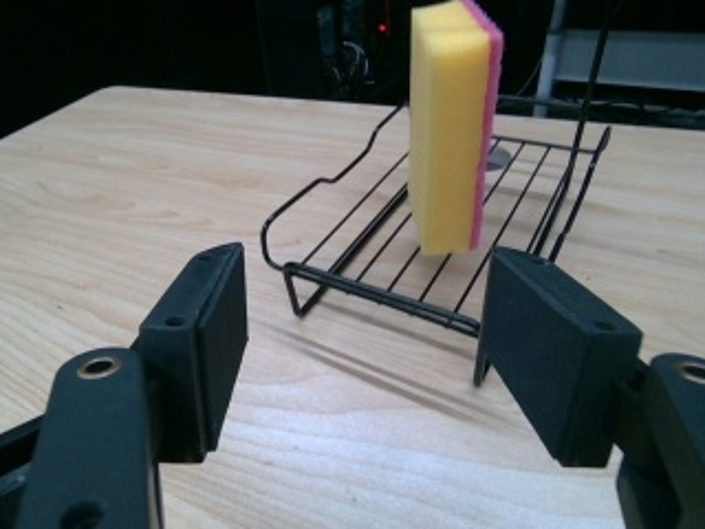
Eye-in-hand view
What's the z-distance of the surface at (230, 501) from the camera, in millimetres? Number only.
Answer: 202
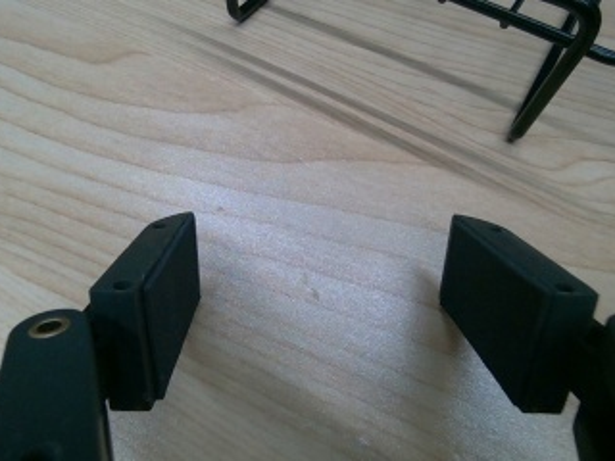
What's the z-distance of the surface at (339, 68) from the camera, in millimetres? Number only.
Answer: 147
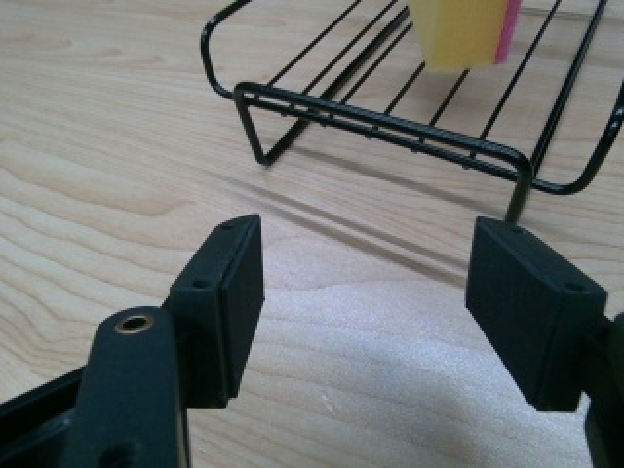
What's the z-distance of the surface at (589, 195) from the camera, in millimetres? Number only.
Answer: 158
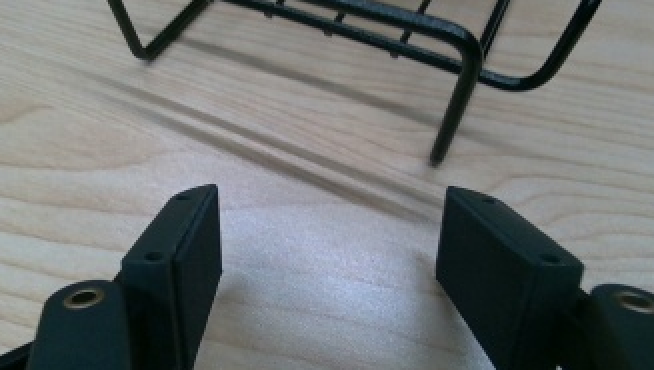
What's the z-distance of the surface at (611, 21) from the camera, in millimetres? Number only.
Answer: 167
